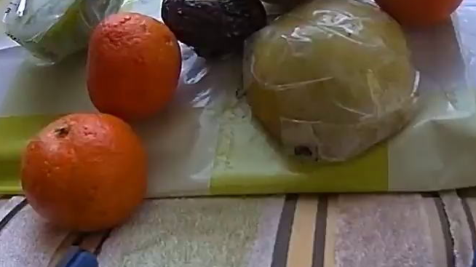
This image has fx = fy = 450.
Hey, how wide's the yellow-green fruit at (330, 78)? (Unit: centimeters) It measures about 5.5 centimeters.
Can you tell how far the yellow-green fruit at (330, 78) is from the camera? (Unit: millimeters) Around 130 millimeters.
